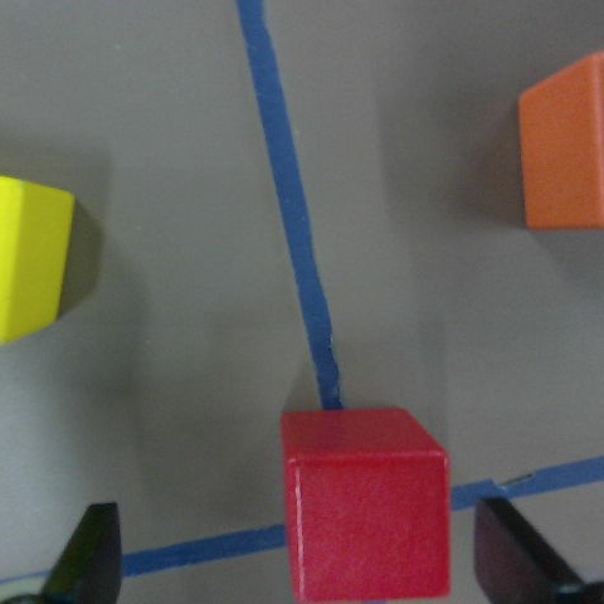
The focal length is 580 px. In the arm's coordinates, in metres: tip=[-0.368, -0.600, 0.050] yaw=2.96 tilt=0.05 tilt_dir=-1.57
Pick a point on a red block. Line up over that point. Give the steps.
Red block: pixel (368, 510)
Where the gripper would land: (289, 490)
Offset right in the picture: about 0.024 m
Offset up in the picture: about -0.007 m
Picture right, in the arm's axes = (cos(yaw), sin(yaw)) = (cos(2.96), sin(2.96)) = (-0.984, 0.181)
Picture up, in the arm's axes = (-sin(yaw), cos(yaw)) = (-0.181, -0.984)
Move = offset right * picture right + offset up * picture up = 0.024 * (-0.984, 0.181) + (-0.007) * (-0.181, -0.984) = (-0.022, 0.011) m
Goal = tip + move = (-0.368, -0.600) + (-0.022, 0.011) = (-0.390, -0.589) m
Distance to move = sqrt((-0.022)^2 + 0.011^2) = 0.025 m
Already lined up (within 0.02 m)? 0.025 >= 0.02, so no
